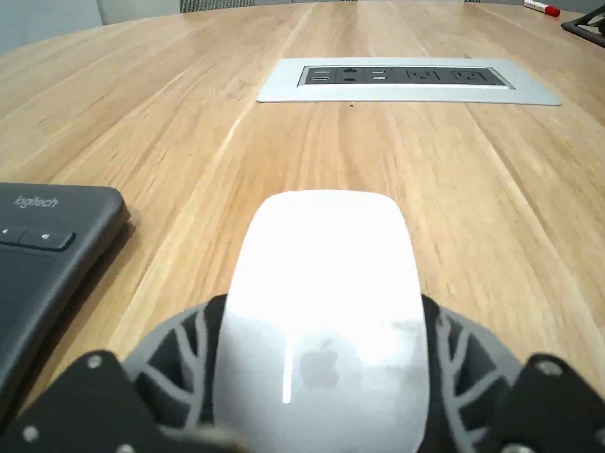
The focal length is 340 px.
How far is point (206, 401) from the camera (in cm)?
7.1
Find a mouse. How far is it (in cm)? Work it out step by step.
Location: (320, 380)
Endpoints: (218, 340), (426, 340)
Size in the image = 426 - 218 = 208 px
True size ≈ 6.0 cm
Depth = focal length * true size / size in the image = 340 * 6.0 / 208 = 9.8 cm
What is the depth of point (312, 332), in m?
0.10
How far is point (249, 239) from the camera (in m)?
0.13
